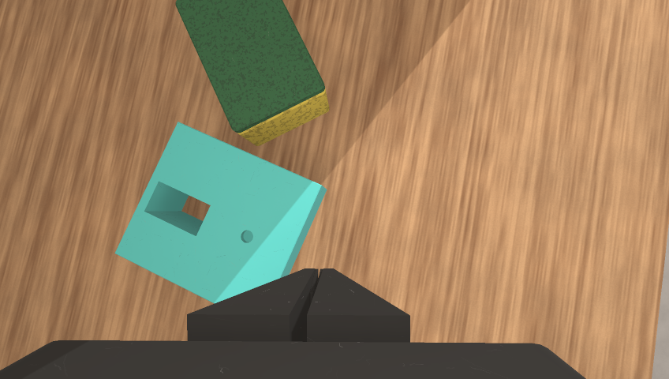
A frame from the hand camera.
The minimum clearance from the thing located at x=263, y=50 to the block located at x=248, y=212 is 0.008 metres.
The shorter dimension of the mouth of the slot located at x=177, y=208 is 0.020 metres.
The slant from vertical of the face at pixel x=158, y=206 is 0 deg.
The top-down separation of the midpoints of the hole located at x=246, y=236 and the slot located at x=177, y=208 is 0.047 metres.
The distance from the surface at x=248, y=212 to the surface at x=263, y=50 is 0.098 metres.
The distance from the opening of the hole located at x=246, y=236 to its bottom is 0.004 metres.
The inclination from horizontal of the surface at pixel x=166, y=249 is 0 deg.
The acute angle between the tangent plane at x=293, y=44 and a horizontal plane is 0 deg.
